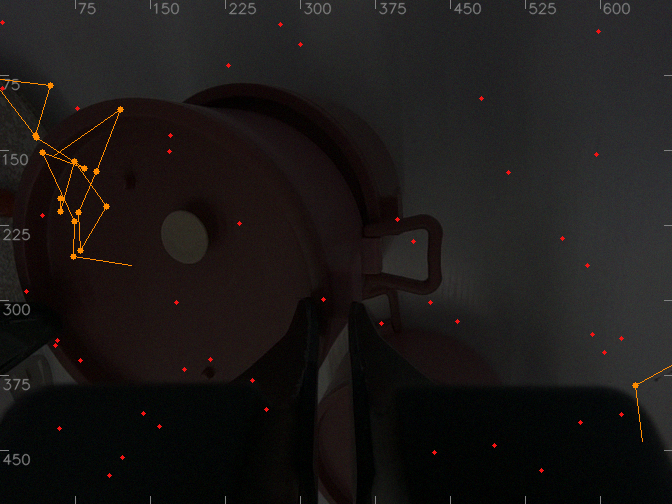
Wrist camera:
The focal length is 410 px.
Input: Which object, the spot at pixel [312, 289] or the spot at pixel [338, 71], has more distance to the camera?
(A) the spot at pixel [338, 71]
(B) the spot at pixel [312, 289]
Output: A
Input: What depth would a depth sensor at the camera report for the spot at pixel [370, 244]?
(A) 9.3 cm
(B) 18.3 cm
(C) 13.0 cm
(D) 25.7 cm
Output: B
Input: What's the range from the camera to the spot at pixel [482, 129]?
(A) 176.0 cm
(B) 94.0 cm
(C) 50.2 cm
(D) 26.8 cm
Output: D
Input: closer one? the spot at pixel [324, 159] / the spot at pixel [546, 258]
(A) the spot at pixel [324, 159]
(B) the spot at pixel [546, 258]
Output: A
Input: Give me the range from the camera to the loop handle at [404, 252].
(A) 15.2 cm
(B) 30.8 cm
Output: B
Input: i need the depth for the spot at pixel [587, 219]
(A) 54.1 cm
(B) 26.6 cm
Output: B
